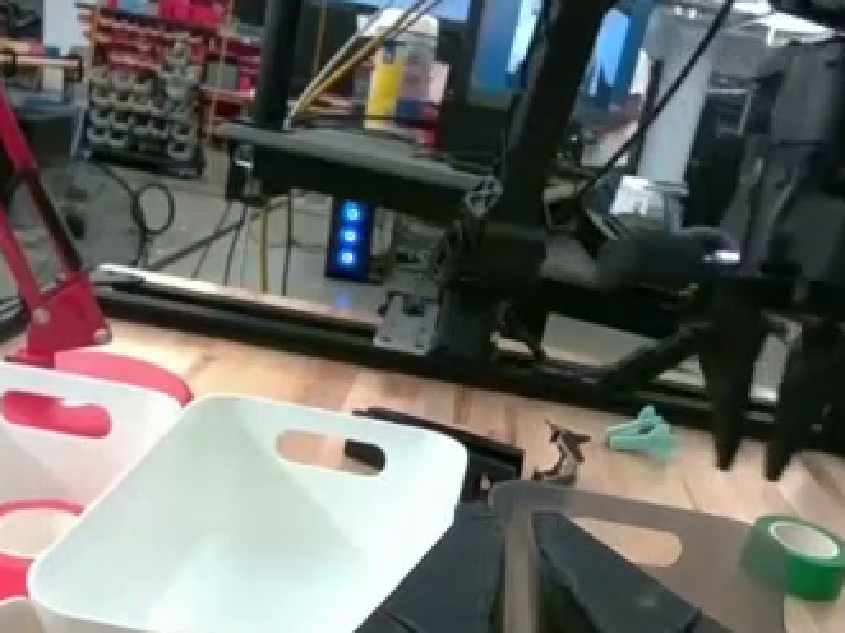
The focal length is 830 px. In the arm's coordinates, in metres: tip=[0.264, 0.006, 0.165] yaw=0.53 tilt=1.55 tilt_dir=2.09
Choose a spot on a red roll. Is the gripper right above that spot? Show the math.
Red roll: pixel (16, 529)
Going straight down, the gripper lands: below the picture
Error right in the picture ≈ -0.172 m
Error up in the picture ≈ 0.223 m
Picture right, in the arm's axes = (cos(yaw), sin(yaw)) = (cos(0.53), sin(0.53)) = (0.863, 0.506)
Picture up, in the arm's axes = (-sin(yaw), cos(yaw)) = (-0.506, 0.863)
Move = error right × picture right + error up × picture up = -0.172 × (0.863, 0.506) + 0.223 × (-0.506, 0.863) = (-0.261, 0.105) m
Target = tip + move = (0.264, 0.006) + (-0.261, 0.105) = (0.003, 0.111) m
Distance to move = √((-0.261)² + 0.105²) = 0.281 m
Lined up (within 0.02 m)? 0.281 ≥ 0.02, so no
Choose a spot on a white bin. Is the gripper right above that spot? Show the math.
White bin: pixel (215, 575)
Going straight down, the gripper lands: below the picture
Error right in the picture ≈ -0.091 m
Error up in the picture ≈ 0.260 m
Picture right, in the arm's axes = (cos(yaw), sin(yaw)) = (cos(0.53), sin(0.53)) = (0.863, 0.506)
Picture up, in the arm's axes = (-sin(yaw), cos(yaw)) = (-0.506, 0.863)
Move = error right × picture right + error up × picture up = -0.091 × (0.863, 0.506) + 0.260 × (-0.506, 0.863) = (-0.210, 0.178) m
Target = tip + move = (0.264, 0.006) + (-0.210, 0.178) = (0.054, 0.184) m
Distance to move = √((-0.210)² + 0.178²) = 0.275 m
Lined up (within 0.02 m)? 0.275 ≥ 0.02, so no
